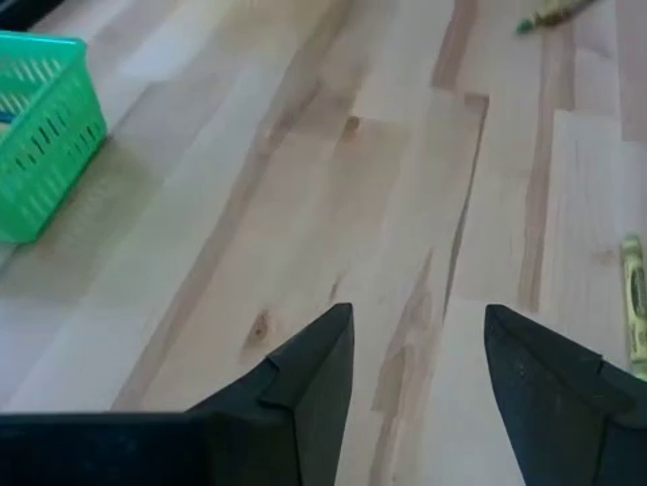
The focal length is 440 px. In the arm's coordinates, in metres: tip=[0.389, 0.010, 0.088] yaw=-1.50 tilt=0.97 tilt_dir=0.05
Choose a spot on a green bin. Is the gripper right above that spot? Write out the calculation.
Green bin: pixel (27, 135)
Spot straight below the gripper: (400, 420)
Error right in the image ≈ -0.181 m
Error up in the image ≈ 0.118 m
Image right, in the arm's axes = (cos(yaw), sin(yaw)) = (cos(-1.50), sin(-1.50)) = (0.071, -0.997)
Image up, in the arm's axes = (-sin(yaw), cos(yaw)) = (0.997, 0.071)
Move = error right × image right + error up × image up = -0.181 × (0.071, -0.997) + 0.118 × (0.997, 0.071) = (0.105, 0.189) m
Target = tip + move = (0.389, 0.010) + (0.105, 0.189) = (0.494, 0.199) m
Length of the move = √(0.105² + 0.189²) = 0.216 m
Lined up (within 0.02 m)? 0.216 ≥ 0.02, so no
